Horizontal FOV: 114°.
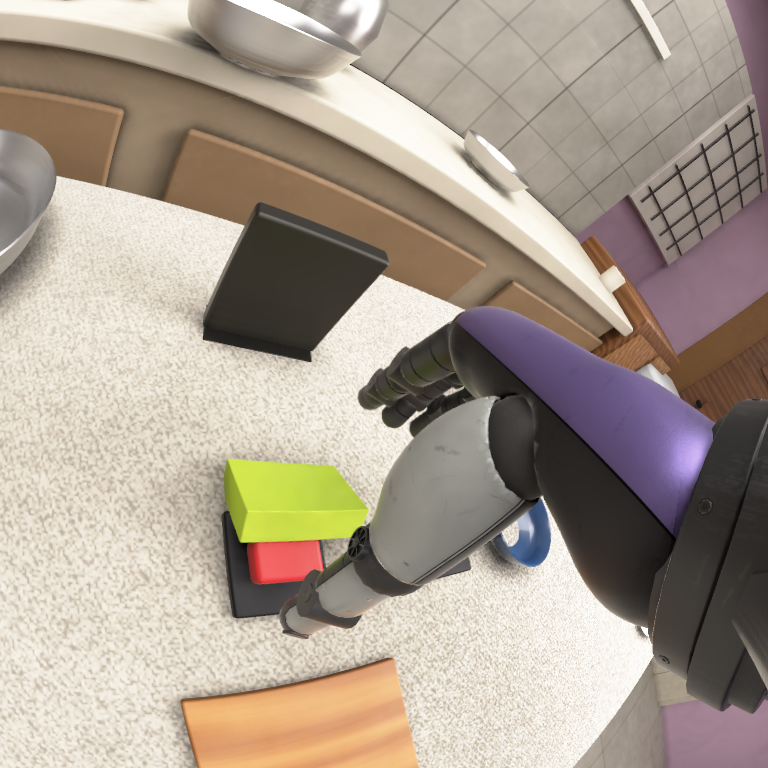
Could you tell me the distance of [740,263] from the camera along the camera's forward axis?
6.874 feet

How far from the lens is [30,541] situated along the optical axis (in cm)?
19.7

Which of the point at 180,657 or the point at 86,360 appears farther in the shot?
the point at 86,360

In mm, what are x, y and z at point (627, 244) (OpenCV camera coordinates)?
(1893, -1085, 2441)

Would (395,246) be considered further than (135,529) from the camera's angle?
Yes

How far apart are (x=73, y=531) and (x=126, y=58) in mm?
658

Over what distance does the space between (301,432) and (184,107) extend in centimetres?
61.3

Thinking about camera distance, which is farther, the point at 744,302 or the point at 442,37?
the point at 744,302

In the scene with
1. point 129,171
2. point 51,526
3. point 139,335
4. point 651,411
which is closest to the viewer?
point 651,411

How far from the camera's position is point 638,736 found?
151.3 cm

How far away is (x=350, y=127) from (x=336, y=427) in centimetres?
52.3

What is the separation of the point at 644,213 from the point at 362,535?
2.907 meters

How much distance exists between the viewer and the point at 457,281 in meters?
1.046

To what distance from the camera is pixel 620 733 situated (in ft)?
4.725

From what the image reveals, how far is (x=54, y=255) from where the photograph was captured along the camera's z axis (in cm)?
31.3

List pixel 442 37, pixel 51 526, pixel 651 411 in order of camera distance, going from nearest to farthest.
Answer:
1. pixel 651 411
2. pixel 51 526
3. pixel 442 37

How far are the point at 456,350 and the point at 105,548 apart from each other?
31.1cm

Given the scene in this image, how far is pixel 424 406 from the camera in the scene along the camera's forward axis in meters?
0.344

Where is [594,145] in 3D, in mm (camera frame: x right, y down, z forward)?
(899, -1019, 1251)

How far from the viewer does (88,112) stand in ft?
1.349

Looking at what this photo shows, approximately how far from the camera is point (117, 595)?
0.226 meters

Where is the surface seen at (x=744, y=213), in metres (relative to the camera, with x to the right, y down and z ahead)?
(3.094, -1.463, 2.025)

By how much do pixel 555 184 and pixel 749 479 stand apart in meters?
1.790
